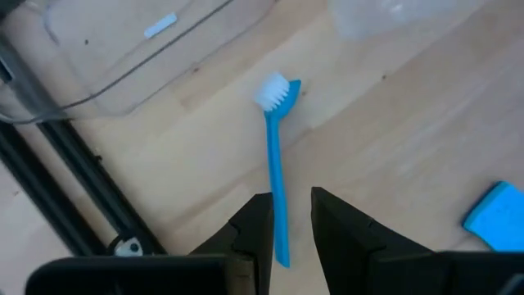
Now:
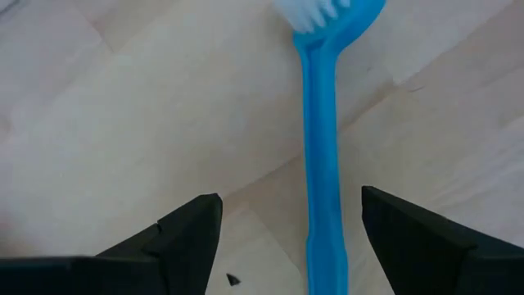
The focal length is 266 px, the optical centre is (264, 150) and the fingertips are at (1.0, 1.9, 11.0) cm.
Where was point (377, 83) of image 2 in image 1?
[303, 129]
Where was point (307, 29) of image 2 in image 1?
[269, 109]
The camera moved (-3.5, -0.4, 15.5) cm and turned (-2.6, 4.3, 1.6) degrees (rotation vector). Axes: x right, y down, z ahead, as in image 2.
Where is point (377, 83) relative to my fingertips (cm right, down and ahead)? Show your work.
Same point in image 1: (303, 129)
Lens distortion: small
Without the rotation = (303, 129) rotated by (2.6, -4.3, -1.6) degrees = (282, 116)
Parallax in x = 282 - 377 = -95 px
Pixels from centre = 282 - 264 = 18 px
Depth = (focal length × move right - pixels from centre × move ahead) / parallax = (266 × (-3.5) - 18 × 15.5) / (-95) = (-931 - 279) / (-95) = -1210 / (-95) = 12.7 cm
Right of the camera = (x - centre x) × depth / focal length = (377 - 264) × 12.7 / 266 = 5.4 cm
Down from the camera = (y - centre y) × depth / focal length = (83 - 150) × 12.7 / 266 = -3.2 cm
From the fingertips = (right, down, depth) - fingertips = (5.4, -3.2, 12.7) - (1.0, 1.9, 11.0) = (4.4, -5.1, 1.7) cm
Between the fingers? no
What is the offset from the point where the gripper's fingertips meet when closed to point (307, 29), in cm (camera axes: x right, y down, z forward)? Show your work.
Same point in image 1: (269, 109)
Lens distortion: small
Without the rotation = (269, 109) rotated by (2.6, -4.3, -1.6) degrees = (248, 97)
Parallax in y = 97 - 29 = 68 px
Pixels from centre = 97 - 150 = -53 px
Depth = (focal length × move down - pixels from centre × move ahead) / parallax = (266 × (-0.4) - (-53) × 15.5) / 68 = (-106.4 - (-821.5)) / 68 = 715.1 / 68 = 10.5 cm
Right of the camera = (x - centre x) × depth / focal length = (307 - 264) × 10.5 / 266 = 1.7 cm
Down from the camera = (y - centre y) × depth / focal length = (29 - 150) × 10.5 / 266 = -4.8 cm
From the fingertips = (right, down, depth) - fingertips = (1.7, -4.8, 10.5) - (1.0, 1.9, 11.0) = (0.7, -6.7, -0.5) cm
Between the fingers? no
